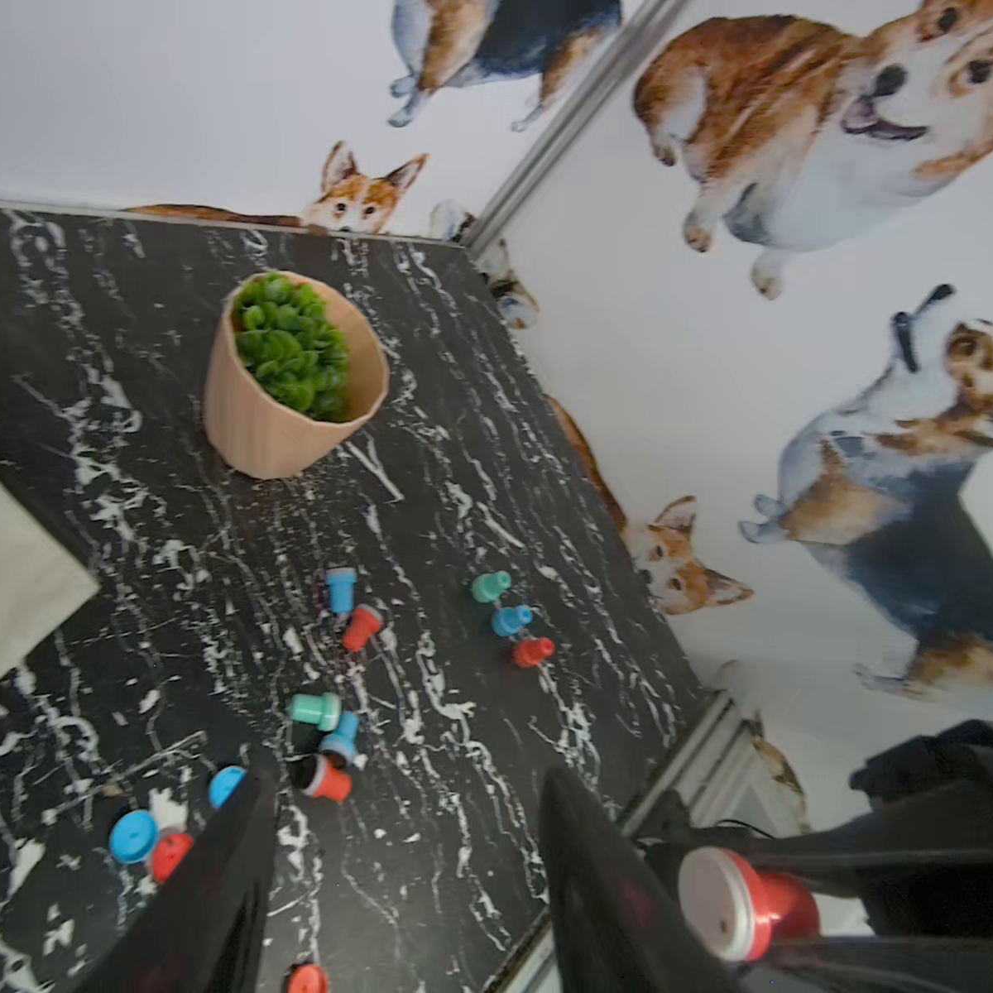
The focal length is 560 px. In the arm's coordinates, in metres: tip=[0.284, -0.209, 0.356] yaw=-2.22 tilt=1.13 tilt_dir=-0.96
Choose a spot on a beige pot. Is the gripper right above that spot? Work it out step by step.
Beige pot: at (263, 436)
Spot straight below the gripper: (106, 847)
Error right in the picture ≈ 0.031 m
Error up in the picture ≈ 0.251 m
Picture right, in the arm's axes = (cos(yaw), sin(yaw)) = (cos(-2.22), sin(-2.22)) = (-0.605, -0.797)
Picture up, in the arm's axes = (-sin(yaw), cos(yaw)) = (0.797, -0.605)
Move = error right × picture right + error up × picture up = 0.031 × (-0.605, -0.797) + 0.251 × (0.797, -0.605) = (0.181, -0.177) m
Goal = tip + move = (0.284, -0.209) + (0.181, -0.177) = (0.465, -0.386) m
Distance to move = √(0.181² + (-0.177)²) = 0.253 m
Lined up (within 0.02 m)? 0.253 ≥ 0.02, so no
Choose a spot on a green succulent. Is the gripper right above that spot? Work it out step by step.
Green succulent: at (291, 346)
Spot straight below the gripper: (106, 847)
Error right in the picture ≈ 0.028 m
Error up in the picture ≈ 0.297 m
Picture right, in the arm's axes = (cos(yaw), sin(yaw)) = (cos(-2.22), sin(-2.22)) = (-0.605, -0.797)
Picture up, in the arm's axes = (-sin(yaw), cos(yaw)) = (0.797, -0.605)
Move = error right × picture right + error up × picture up = 0.028 × (-0.605, -0.797) + 0.297 × (0.797, -0.605) = (0.220, -0.202) m
Goal = tip + move = (0.284, -0.209) + (0.220, -0.202) = (0.504, -0.411) m
Distance to move = √(0.220² + (-0.202)²) = 0.299 m
Lined up (within 0.02 m)? 0.299 ≥ 0.02, so no
